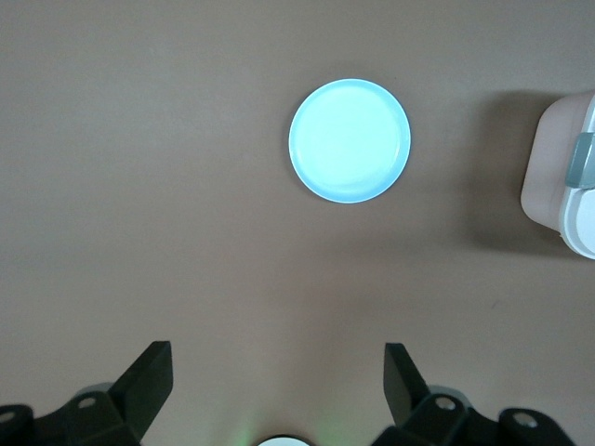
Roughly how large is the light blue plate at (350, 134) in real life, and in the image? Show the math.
Physical span ≈ 18.6 cm
Edges: (350, 79), (350, 203)
Span in pixels = 203 − 79 = 124 px
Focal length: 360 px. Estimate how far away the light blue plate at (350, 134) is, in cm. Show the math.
Distance from the camera = focal length × physical span ÷ span in pixels = 360 × 18.6 ÷ 124 = 54.0 cm
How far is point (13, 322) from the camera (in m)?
0.635
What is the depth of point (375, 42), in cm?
53.6
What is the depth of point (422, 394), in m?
0.114
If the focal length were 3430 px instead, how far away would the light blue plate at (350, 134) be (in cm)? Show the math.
Distance from the camera = focal length × physical span ÷ span in pixels = 3430 × 18.6 ÷ 124 = 514.5 cm
